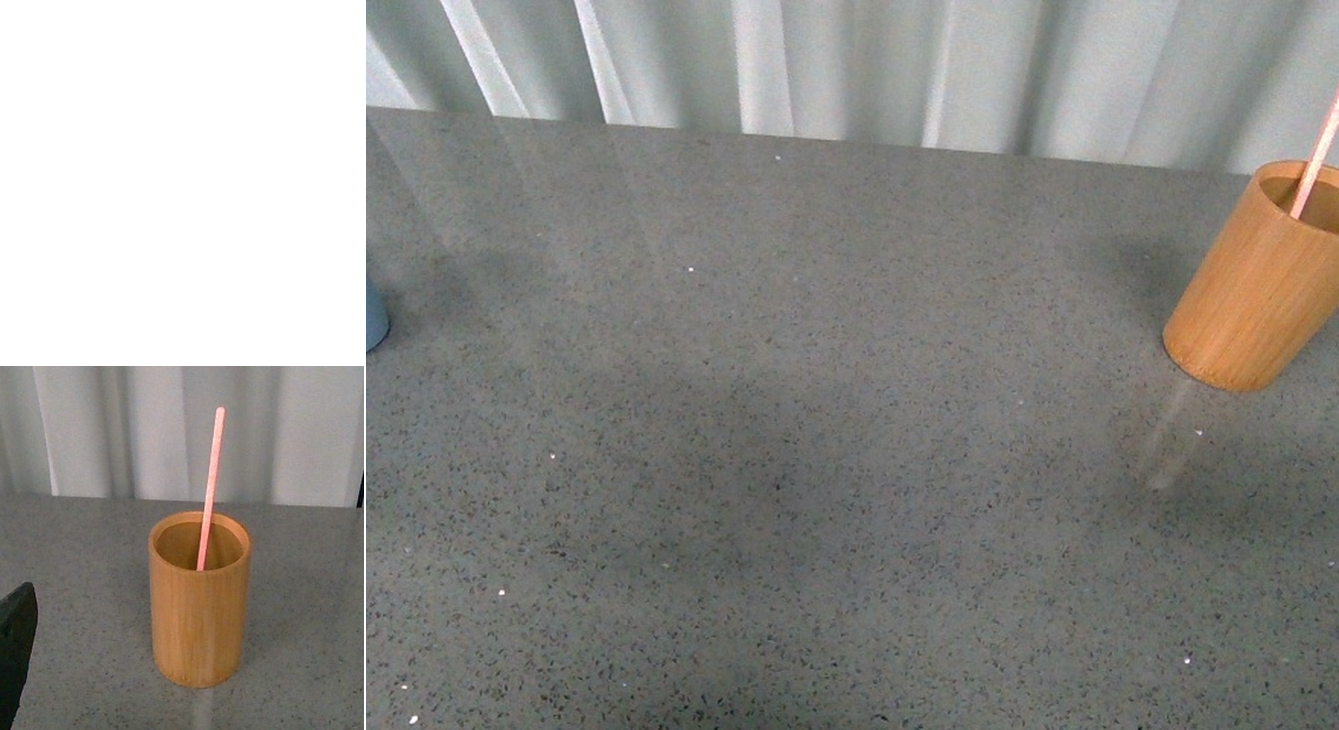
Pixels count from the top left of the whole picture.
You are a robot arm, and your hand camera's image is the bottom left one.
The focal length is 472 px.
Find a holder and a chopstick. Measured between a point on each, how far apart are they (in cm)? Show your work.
Holder: pixel (200, 598), depth ≈ 34.7 cm
Chopstick: pixel (211, 487), depth ≈ 39.6 cm
Gap across the image ≈ 8.3 cm
Depth gap = 39.6 - 34.7 = 4.9 cm
Total distance = √(gap across the image² + depth gap²) = √(8.3² + 4.9²) = 9.6 cm
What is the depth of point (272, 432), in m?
0.633
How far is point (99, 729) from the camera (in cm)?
37.0
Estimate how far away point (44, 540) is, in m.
0.594
